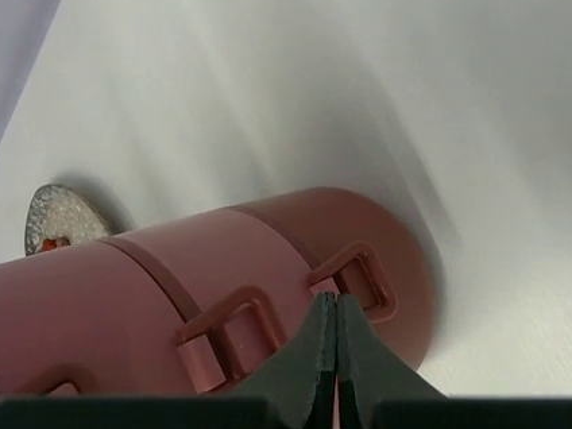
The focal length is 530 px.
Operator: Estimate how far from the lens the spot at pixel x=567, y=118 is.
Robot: 23.9 centimeters
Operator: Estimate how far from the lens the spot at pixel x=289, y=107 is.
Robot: 36.4 centimeters
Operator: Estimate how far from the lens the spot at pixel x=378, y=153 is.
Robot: 32.0 centimeters
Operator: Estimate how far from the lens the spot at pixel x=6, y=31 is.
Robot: 58.7 centimeters
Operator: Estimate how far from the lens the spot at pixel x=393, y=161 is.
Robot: 31.4 centimeters
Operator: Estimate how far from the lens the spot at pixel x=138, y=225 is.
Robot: 54.0 centimeters
